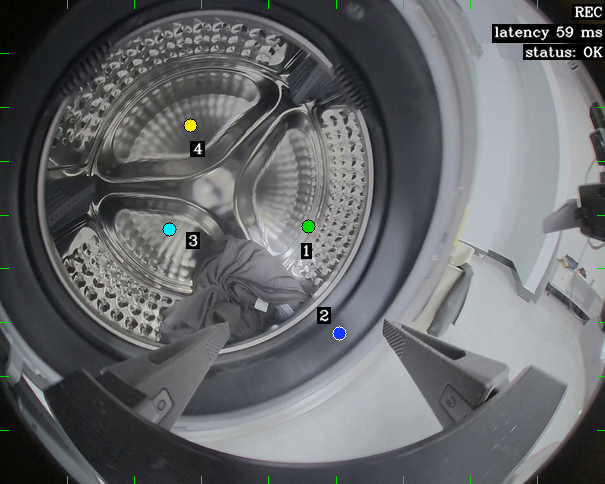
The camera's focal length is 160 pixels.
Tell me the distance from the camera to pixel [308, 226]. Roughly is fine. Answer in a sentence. The depth is 16 inches.
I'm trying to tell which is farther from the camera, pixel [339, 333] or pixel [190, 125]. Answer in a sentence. Pixel [190, 125] is the farther one.
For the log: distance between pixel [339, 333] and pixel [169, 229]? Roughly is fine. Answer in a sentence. It comes to 14 inches.
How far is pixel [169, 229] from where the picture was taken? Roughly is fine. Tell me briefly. Estimated at 11 inches.
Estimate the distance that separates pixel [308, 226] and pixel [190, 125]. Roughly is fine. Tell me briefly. Around 13 inches.
